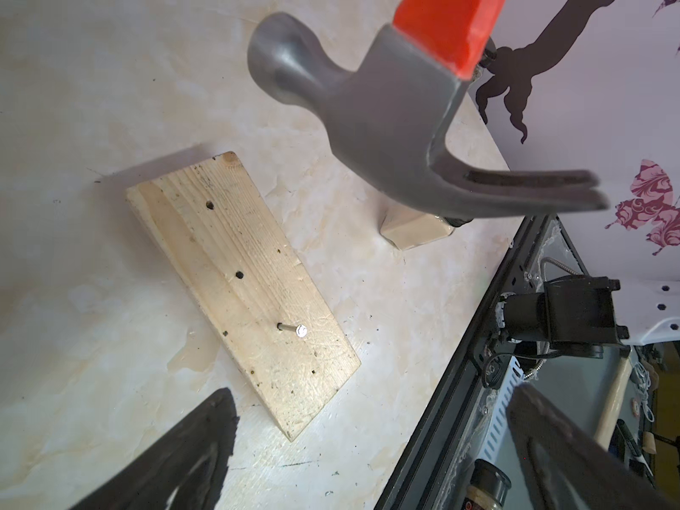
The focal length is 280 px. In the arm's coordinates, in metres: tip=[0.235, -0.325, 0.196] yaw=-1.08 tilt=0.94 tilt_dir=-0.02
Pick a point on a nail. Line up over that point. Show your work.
Nail: at (300, 330)
Where the gripper would land: (263, 371)
Gap right in the picture ~ 0.023 m
Gap up in the picture ~ 0.028 m
Picture right, in the arm's axes = (cos(yaw), sin(yaw)) = (cos(-1.08), sin(-1.08)) = (0.471, -0.882)
Picture up, in the arm's axes = (-sin(yaw), cos(yaw)) = (0.882, 0.471)
Move = gap right * picture right + gap up * picture up = 0.023 * (0.471, -0.882) + 0.028 * (0.882, 0.471) = (0.036, -0.007) m
Target = tip + move = (0.235, -0.325) + (0.036, -0.007) = (0.271, -0.332) m
Distance to move = sqrt(0.036**2 + (-0.007)**2) = 0.037 m
Lined up before the move (within 0.02 m)? 0.037 >= 0.02, so no
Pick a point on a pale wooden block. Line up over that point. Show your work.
Pale wooden block: at (203, 213)
Where the gripper would land: (263, 371)
Gap right in the picture ~ -0.055 m
Gap up in the picture ~ 0.103 m
Picture right, in the arm's axes = (cos(yaw), sin(yaw)) = (cos(-1.08), sin(-1.08)) = (0.471, -0.882)
Picture up, in the arm's axes = (-sin(yaw), cos(yaw)) = (0.882, 0.471)
Move = gap right * picture right + gap up * picture up = -0.055 * (0.471, -0.882) + 0.103 * (0.882, 0.471) = (0.065, 0.097) m
Target = tip + move = (0.235, -0.325) + (0.065, 0.097) = (0.300, -0.228) m
Distance to move = sqrt(0.065**2 + 0.097**2) = 0.117 m
Lined up before the move (within 0.02 m)? 0.117 >= 0.02, so no
